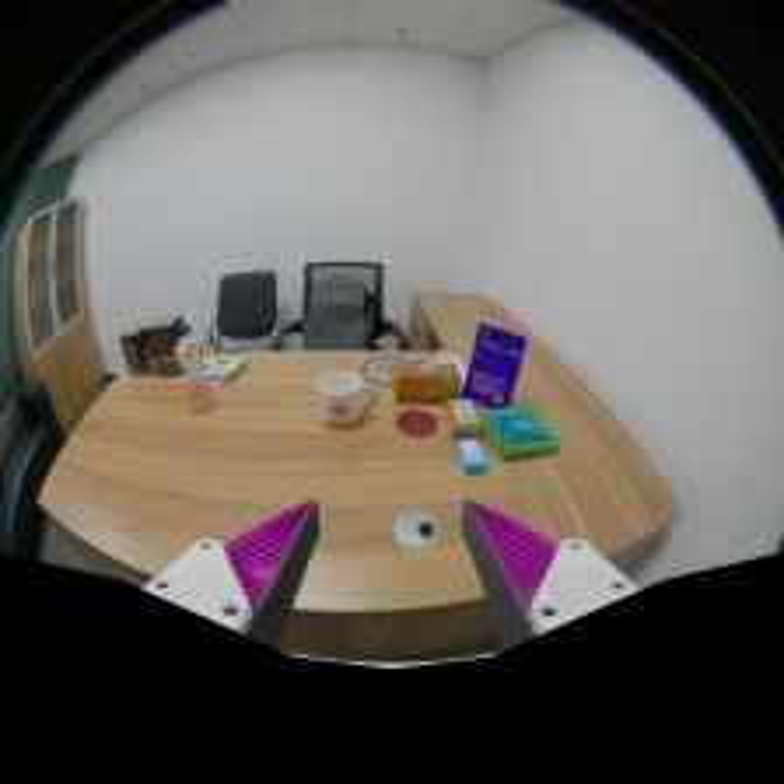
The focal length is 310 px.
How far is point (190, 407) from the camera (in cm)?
63.6
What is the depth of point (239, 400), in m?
0.680
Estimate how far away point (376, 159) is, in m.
1.459
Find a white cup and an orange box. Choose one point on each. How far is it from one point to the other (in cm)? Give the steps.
White cup: pixel (341, 404), depth ≈ 59.2 cm
Orange box: pixel (414, 383), depth ≈ 69.2 cm
Offset in the image plane ≈ 15.6 cm
Depth offset = 69.2 - 59.2 = 10.0 cm
Total distance = √(offset in the image plane² + depth offset²) = √(15.6² + 10.0²) = 18.5 cm
